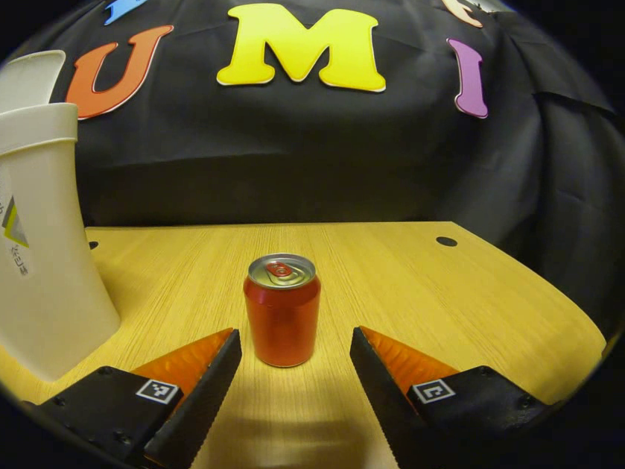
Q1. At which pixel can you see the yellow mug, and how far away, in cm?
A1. I don't see the yellow mug anywhere in the frame.

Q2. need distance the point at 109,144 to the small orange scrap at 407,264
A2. I can't tell, because I don't see any small orange scrap.

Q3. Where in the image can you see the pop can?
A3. 281,310

